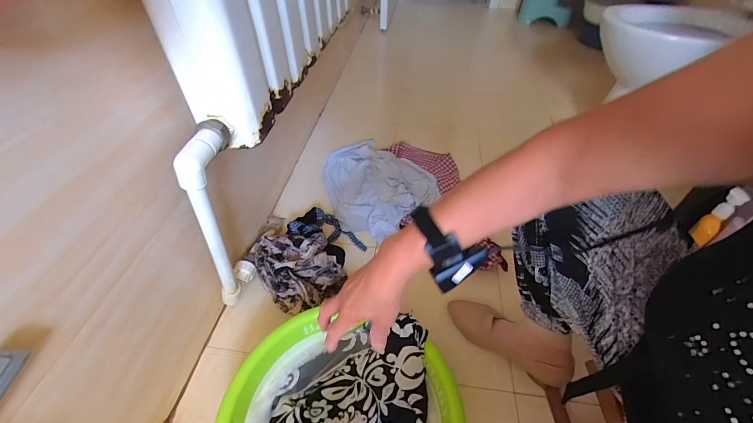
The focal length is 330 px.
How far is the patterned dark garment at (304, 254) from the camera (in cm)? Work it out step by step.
Endpoints: (273, 302), (361, 240)
True span: about 24.7 cm
Apparent span = sqrt((361 - 273)^2 + (302 - 240)^2) = 108 px
Distance = focal length * true span / apparent span = 330 * 24.7 / 108 = 75.5 cm
